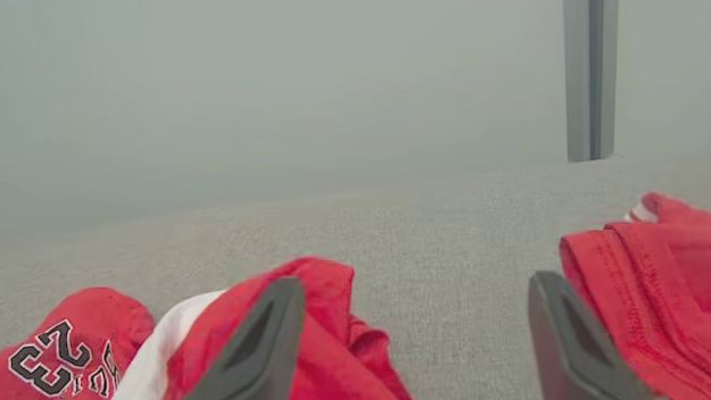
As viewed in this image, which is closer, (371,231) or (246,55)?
(371,231)

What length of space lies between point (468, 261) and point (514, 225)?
0.189 ft

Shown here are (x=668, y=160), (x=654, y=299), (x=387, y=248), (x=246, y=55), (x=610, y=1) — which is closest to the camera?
(x=654, y=299)

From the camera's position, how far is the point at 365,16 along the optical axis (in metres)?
0.752

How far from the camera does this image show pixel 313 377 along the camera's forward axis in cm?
21.5

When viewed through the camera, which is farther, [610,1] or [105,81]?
[105,81]

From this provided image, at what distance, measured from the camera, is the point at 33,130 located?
2.938 feet

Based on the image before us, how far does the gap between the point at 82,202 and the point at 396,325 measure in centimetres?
78.7

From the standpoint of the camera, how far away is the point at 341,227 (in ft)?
1.415

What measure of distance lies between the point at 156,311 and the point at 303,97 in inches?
19.52

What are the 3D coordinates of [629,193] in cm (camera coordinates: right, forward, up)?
(20.3, 40.4, 0.5)

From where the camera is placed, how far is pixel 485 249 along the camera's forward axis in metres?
0.359

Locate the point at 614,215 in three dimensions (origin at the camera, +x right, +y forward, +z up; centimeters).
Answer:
(17.8, 37.3, -1.0)

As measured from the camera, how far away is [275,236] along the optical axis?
43.7cm

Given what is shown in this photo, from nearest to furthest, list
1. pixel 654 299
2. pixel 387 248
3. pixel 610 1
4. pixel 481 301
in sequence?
pixel 654 299
pixel 481 301
pixel 387 248
pixel 610 1

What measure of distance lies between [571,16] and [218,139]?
516mm

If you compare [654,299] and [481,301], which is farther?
[481,301]

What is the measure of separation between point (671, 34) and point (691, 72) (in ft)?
0.195

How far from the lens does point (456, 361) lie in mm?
268

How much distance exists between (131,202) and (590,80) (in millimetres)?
712

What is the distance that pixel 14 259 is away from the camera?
1.675ft

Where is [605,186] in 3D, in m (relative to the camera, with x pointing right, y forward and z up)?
(0.193, 0.423, 0.010)

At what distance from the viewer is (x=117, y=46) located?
81.8 centimetres
